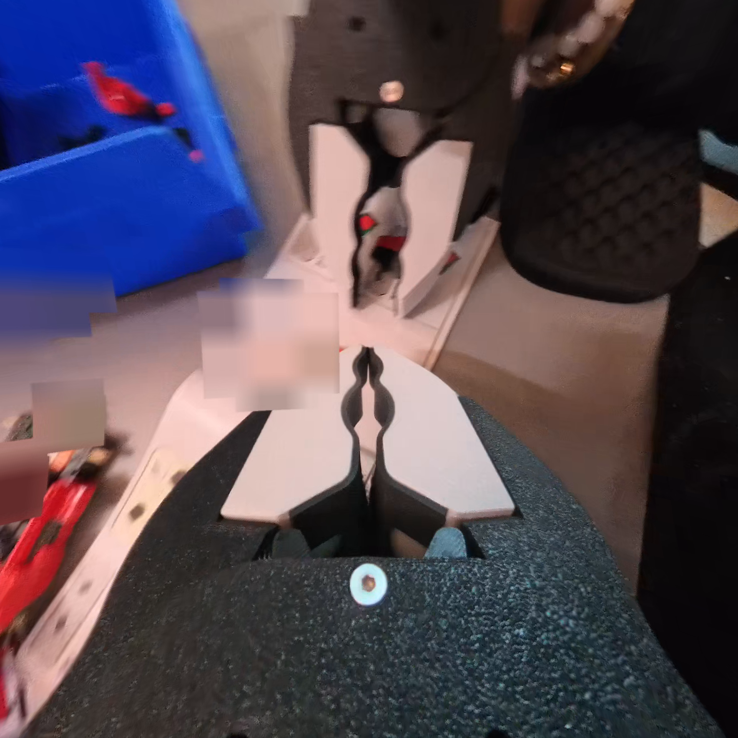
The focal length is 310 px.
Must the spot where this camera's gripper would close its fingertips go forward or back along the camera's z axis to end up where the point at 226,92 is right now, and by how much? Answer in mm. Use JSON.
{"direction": "forward", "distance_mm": 98}

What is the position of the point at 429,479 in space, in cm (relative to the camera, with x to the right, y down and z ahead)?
(1.4, 2.5, 7.1)

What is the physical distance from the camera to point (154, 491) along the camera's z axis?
18.3cm

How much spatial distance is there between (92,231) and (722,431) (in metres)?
0.340

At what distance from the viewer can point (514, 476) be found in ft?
0.233

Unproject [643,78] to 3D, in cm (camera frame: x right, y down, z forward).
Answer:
(16.9, -17.9, 19.1)

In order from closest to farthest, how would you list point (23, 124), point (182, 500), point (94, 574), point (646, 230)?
point (182, 500)
point (94, 574)
point (646, 230)
point (23, 124)

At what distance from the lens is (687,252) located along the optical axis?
19.5 centimetres

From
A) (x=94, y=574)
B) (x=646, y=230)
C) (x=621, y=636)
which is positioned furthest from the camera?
(x=646, y=230)

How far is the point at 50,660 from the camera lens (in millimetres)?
165

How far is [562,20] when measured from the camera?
156 millimetres

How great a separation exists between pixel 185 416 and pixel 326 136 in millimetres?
172

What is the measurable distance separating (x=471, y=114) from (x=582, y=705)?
0.168 m

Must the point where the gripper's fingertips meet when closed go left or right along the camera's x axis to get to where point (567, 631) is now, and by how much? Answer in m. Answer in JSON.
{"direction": "right", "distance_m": 0.029}

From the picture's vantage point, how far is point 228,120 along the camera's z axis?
0.237 meters

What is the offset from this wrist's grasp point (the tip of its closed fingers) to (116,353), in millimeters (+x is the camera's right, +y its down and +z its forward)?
(-163, -2, 56)

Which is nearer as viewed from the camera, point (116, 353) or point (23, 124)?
point (116, 353)

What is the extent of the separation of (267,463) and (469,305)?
0.174 meters

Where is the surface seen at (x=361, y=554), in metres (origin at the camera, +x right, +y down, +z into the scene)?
(-0.004, 0.104, 0.174)

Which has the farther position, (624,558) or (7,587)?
(624,558)

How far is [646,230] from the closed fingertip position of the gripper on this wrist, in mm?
202

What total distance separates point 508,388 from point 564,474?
2.33 inches

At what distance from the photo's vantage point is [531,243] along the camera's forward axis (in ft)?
0.654

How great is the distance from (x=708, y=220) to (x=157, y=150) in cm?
34.5

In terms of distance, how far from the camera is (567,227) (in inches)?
7.85

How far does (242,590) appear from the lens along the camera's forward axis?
49 mm

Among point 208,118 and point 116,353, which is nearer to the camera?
point 208,118
